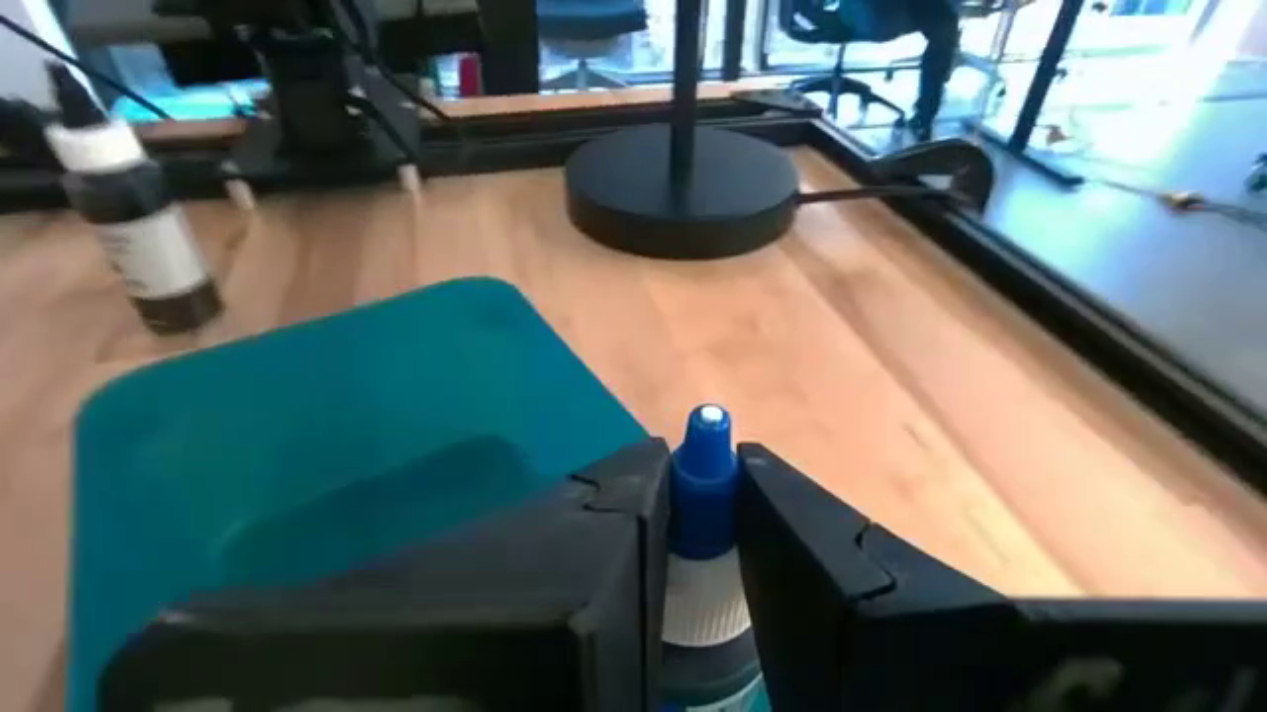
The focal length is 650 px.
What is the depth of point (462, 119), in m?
0.51
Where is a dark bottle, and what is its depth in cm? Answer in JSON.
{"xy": [115, 184], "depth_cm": 26.6}
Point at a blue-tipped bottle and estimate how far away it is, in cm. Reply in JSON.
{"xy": [709, 675], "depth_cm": 10.1}
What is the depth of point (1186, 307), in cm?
187.4
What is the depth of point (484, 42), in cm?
71.5
